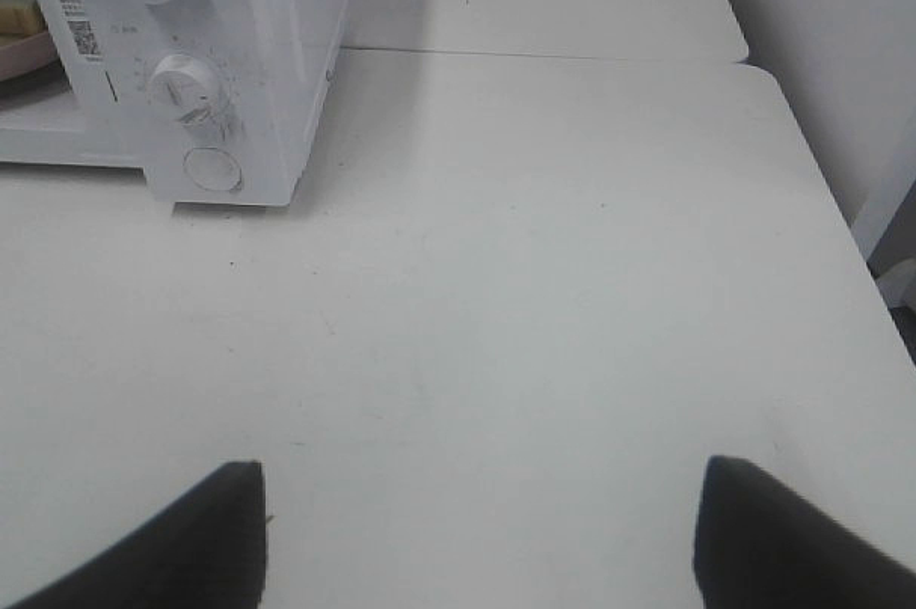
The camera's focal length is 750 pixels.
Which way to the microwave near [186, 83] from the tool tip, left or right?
left
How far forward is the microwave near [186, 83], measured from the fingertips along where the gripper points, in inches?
14.0
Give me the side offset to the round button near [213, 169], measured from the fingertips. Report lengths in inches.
left 6.6
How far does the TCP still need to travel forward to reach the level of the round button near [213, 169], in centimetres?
40.0
